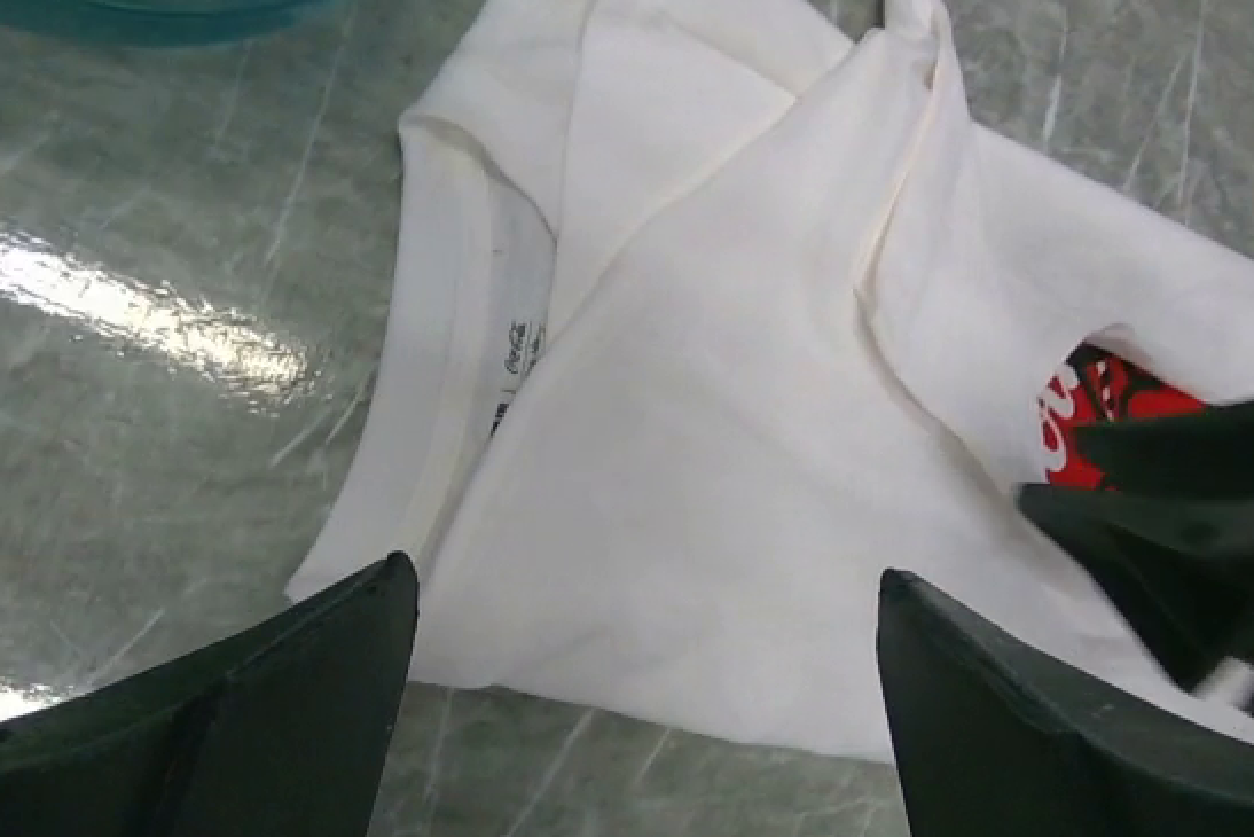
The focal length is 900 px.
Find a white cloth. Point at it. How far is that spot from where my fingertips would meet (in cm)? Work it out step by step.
Where the fingertips would meet: pixel (644, 585), depth ≈ 14.9 cm
White cloth: pixel (808, 287), depth ≈ 33.8 cm
Forward = object depth − fingertip depth = 33.8 − 14.9 = 18.9 cm
Right of the fingertips ≈ 5.4 cm
Down from the fingertips ≈ -8.9 cm
Straight-line distance = √(forward² + right² + down²) = √(18.9² + 5.4² + (-8.9)²) = 21.6 cm
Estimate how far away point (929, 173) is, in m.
0.36
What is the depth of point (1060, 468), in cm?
41.1
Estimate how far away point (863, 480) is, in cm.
35.0
